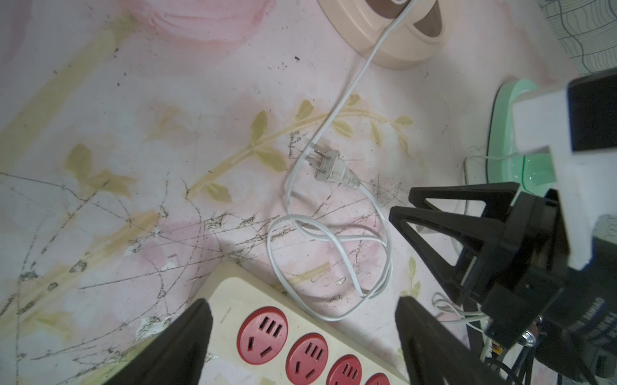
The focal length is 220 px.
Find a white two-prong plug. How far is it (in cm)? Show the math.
Location: (333, 171)
Endpoints: (331, 182), (339, 152)
Apparent size = √((339 − 331)² + (182 − 152)²) = 31 px
Real size ≈ 2.8 cm
Distance from the camera = focal length × real size / apparent size = 220 × 2.8 / 31 = 19.9 cm
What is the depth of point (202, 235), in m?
0.162
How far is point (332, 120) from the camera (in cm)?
20.6
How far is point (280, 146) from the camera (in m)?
0.186
